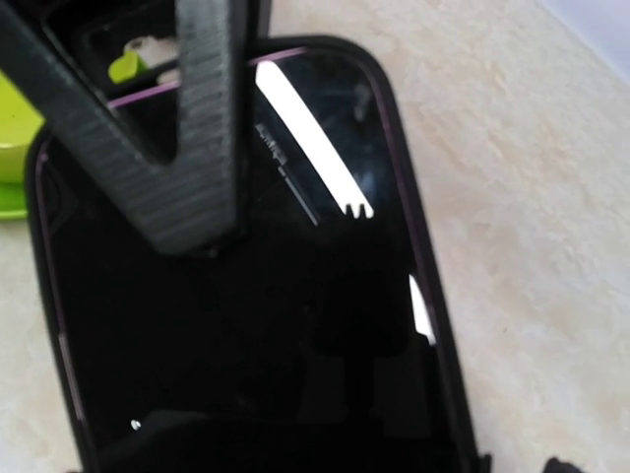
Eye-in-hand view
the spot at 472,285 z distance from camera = 280 mm.
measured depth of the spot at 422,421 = 87 mm.
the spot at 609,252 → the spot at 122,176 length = 351 mm.
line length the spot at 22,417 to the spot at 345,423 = 160 mm.
